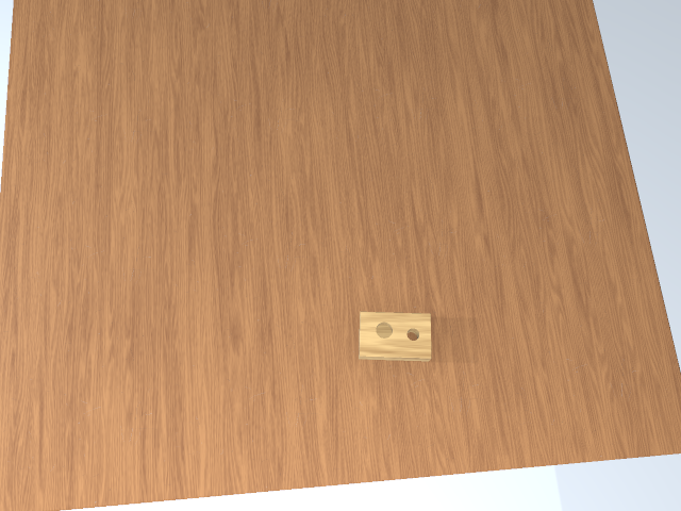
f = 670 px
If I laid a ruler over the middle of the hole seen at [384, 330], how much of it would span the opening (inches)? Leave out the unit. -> 0.9
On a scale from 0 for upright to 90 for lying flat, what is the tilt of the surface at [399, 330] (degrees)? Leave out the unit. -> 90
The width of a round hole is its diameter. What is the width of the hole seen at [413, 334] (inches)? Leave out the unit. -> 0.7
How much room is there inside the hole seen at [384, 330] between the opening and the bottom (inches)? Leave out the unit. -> 0.6
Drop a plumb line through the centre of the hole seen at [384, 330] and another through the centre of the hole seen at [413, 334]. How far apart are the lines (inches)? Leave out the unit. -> 1.5
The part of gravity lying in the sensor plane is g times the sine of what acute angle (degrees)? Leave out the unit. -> 17
